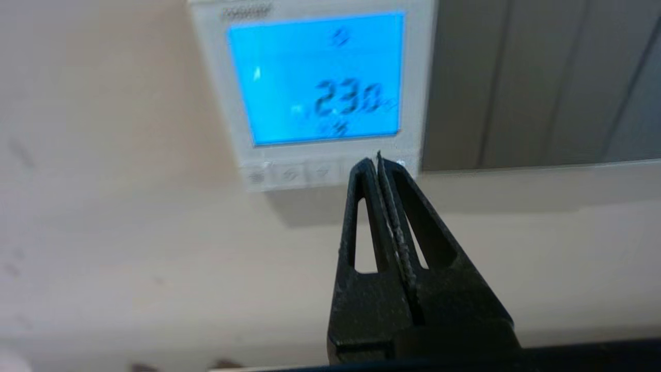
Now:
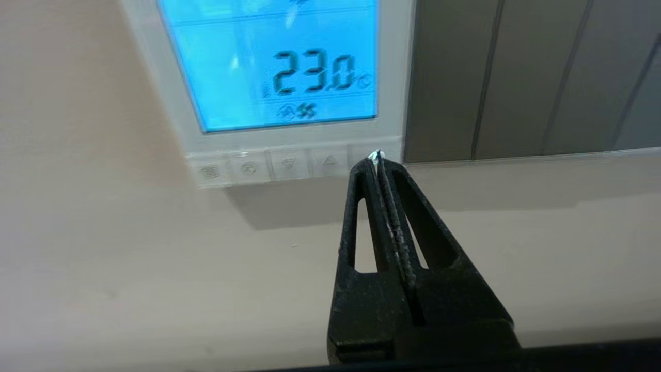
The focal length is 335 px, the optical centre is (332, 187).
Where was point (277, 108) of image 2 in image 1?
[316, 126]
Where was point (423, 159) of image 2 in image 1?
[436, 169]
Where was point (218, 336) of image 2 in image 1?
[249, 325]
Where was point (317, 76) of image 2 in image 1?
[350, 101]
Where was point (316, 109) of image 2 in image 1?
[348, 127]
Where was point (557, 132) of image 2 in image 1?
[554, 146]
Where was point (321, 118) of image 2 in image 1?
[352, 134]
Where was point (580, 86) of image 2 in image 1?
[572, 107]
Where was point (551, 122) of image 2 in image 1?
[549, 137]
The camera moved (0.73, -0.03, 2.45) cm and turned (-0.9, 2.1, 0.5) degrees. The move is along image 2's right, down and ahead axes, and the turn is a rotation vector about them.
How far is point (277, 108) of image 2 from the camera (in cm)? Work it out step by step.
Same point in image 1: (316, 126)
Lens distortion: small
With the camera's turn undone = (316, 126) rotated by (0.9, -2.1, -0.5) degrees = (303, 121)
Shift in x = 303 - 277 = 26 px
Pixels from centre = 303 - 332 = -29 px
Depth = (focal length * move right - pixels from centre * move ahead) / shift = (335 * 0.73 - (-29) * 2.45) / 26 = (244.55 - (-71.05)) / 26 = 315.6 / 26 = 12.1 cm
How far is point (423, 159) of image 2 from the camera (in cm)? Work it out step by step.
Same point in image 1: (436, 169)
Lens distortion: small
With the camera's turn undone = (436, 169) rotated by (0.9, -2.1, -0.5) degrees = (423, 163)
Shift in y = 163 - 159 = 4 px, too small to triangulate
Depth by eye ≈ 13.7 cm
